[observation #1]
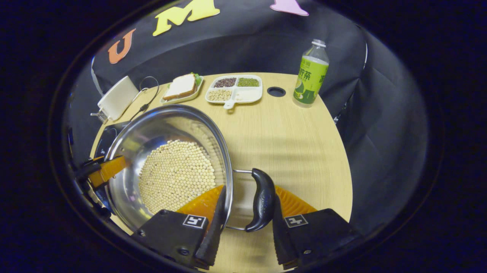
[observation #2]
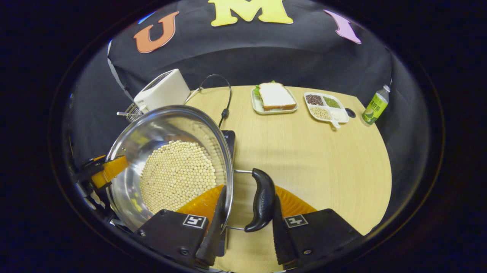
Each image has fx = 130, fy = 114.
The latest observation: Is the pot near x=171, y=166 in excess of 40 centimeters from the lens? no
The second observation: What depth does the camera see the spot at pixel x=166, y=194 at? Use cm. Approximately 16.5 centimeters.
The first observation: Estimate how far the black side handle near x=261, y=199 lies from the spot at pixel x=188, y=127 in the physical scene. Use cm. It's about 17.3 centimeters.
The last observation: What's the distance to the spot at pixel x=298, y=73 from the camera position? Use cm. About 48.5 centimeters from the camera.
